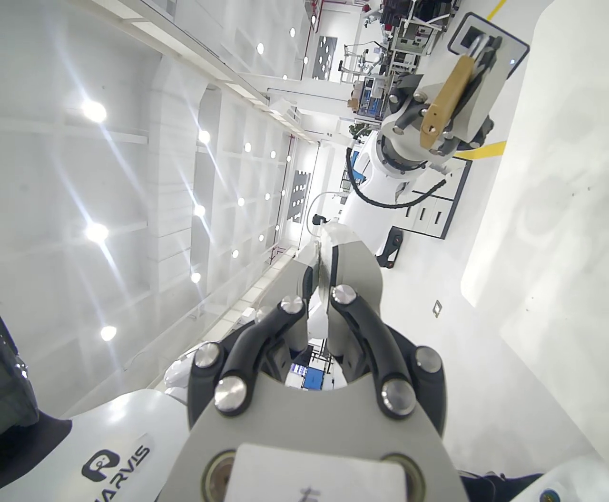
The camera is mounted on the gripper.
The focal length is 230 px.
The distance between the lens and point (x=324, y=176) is 6.602 m.
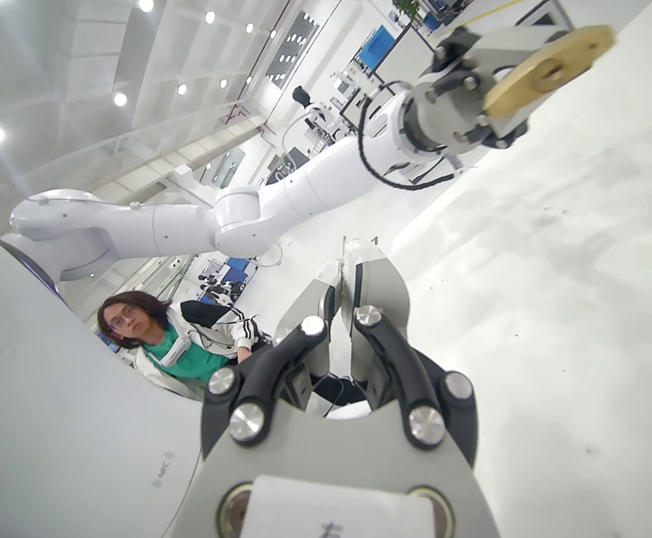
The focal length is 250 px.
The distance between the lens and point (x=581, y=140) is 0.286 m.
